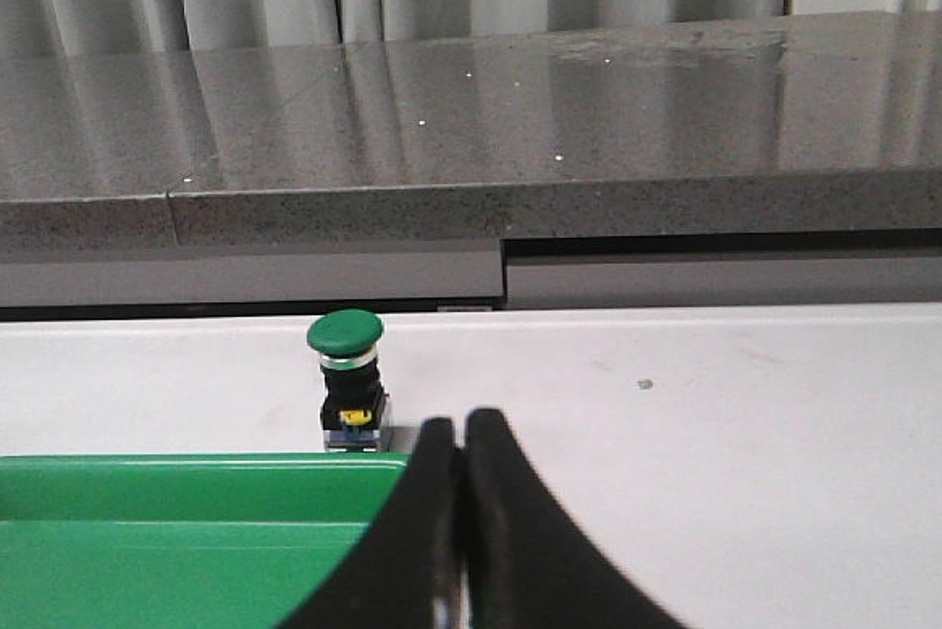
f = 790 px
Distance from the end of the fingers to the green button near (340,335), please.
approx. 28.5 centimeters

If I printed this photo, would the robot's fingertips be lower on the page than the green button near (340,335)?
yes

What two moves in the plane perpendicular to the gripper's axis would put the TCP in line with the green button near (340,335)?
left 6.2 centimeters / down 10.4 centimeters

